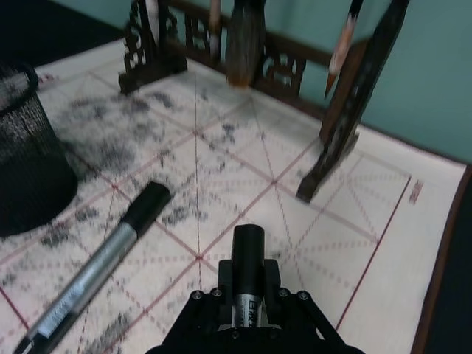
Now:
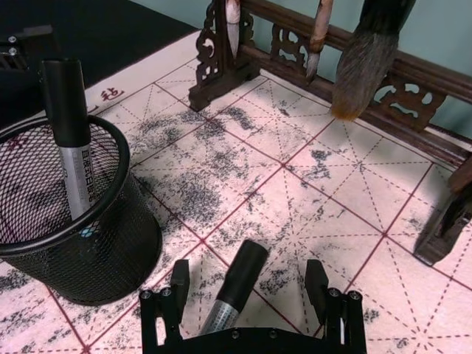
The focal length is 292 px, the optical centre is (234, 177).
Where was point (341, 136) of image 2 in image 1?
[249, 114]
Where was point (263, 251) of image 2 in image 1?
[166, 190]
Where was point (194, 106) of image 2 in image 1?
[123, 89]
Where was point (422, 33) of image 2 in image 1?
[308, 34]
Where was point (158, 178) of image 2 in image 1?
[81, 141]
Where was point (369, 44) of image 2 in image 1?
[241, 17]
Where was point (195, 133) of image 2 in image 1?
[122, 110]
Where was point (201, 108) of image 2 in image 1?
[130, 91]
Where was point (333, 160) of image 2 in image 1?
[240, 130]
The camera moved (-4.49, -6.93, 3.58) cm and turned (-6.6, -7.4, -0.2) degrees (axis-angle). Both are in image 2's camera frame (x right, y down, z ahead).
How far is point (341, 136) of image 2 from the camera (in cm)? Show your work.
Same point in image 1: (249, 114)
Lens distortion: small
With the camera's turn undone = (249, 114) rotated by (6.6, 7.4, 0.2) degrees = (289, 77)
Parallax in y = 77 - 136 = -59 px
Pixels from centre = 77 - 177 = -100 px
Depth = (focal length × move down - pixels from centre × move ahead) / parallax = (292 × (-6.93) - (-100) × 3.58) / (-59) = (-2023.56 - (-358)) / (-59) = -1665.56 / (-59) = 28.2 cm
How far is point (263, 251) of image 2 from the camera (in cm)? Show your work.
Same point in image 1: (166, 190)
Lens distortion: small
With the camera's turn undone = (166, 190) rotated by (6.6, 7.4, 0.2) degrees = (205, 156)
Parallax in y = 156 - 251 = -95 px
Pixels from centre = 156 - 177 = -21 px
Depth = (focal length × move down - pixels from centre × move ahead) / parallax = (292 × (-6.93) - (-21) × 3.58) / (-95) = (-2023.56 - (-75.18)) / (-95) = -1948.38 / (-95) = 20.5 cm
